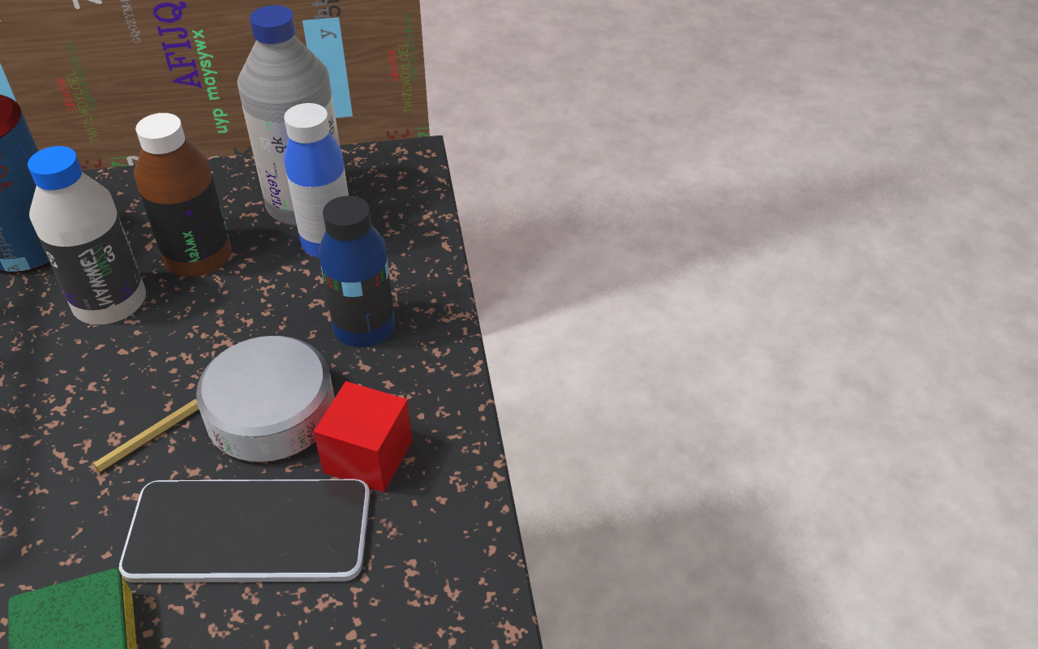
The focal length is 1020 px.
- Tell me how far into the scene the phone at (247, 531) sits, measured from the camera.
- 60.8 centimeters
- farther from camera: the spot at pixel (984, 178) than the can at (264, 397)? (Y/N)
- Y
- Give me the depth of the bottle at (312, 170).
- 72.6 centimeters
- How far is the bottle at (312, 170) from the can at (264, 397)?
- 17.7 centimeters
- What's the depth of the spot at pixel (671, 473) in this frame?
- 144.6 centimeters
